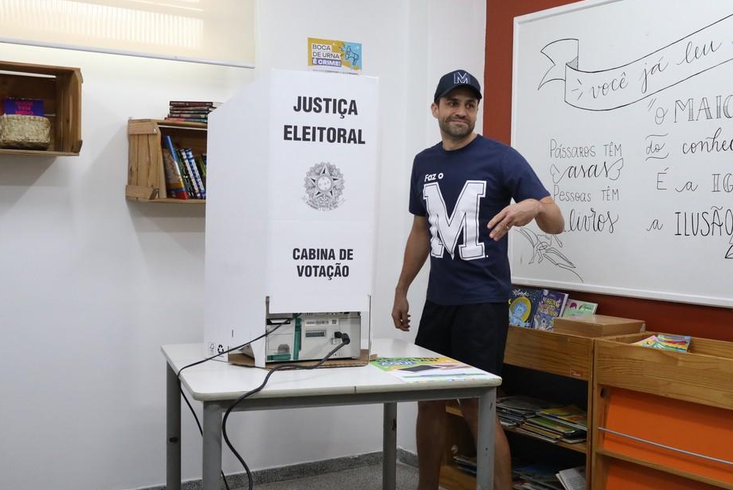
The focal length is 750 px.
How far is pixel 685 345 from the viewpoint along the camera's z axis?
2702 millimetres

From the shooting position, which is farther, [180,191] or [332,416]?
[332,416]

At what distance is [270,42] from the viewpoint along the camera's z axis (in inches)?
135

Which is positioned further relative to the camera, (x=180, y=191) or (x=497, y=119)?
(x=497, y=119)

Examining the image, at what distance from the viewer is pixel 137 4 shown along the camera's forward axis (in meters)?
3.07

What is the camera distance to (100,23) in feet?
9.82

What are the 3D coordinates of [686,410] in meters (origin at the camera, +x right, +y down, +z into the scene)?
(1.06, 0.55, 2.48)

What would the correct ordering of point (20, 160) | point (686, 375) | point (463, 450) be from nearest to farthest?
1. point (686, 375)
2. point (20, 160)
3. point (463, 450)

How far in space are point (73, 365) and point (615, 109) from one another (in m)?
2.47

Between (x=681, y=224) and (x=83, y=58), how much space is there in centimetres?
245

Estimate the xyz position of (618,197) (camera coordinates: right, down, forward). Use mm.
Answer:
(1036, -196, 3088)

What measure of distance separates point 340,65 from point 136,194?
3.42 ft

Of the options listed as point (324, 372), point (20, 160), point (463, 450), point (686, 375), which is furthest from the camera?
point (463, 450)

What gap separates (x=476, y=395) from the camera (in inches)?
78.7

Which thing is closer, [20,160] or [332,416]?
[20,160]

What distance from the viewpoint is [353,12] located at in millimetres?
3666

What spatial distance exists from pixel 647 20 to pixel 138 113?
2106mm

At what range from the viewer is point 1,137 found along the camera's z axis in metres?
2.71

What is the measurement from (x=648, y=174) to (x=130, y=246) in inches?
84.3

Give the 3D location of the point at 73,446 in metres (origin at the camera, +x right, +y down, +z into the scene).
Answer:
(-1.20, 0.83, 3.07)

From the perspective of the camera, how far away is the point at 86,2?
2.97 metres

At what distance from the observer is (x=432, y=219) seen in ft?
9.21

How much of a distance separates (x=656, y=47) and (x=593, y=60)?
0.99 feet
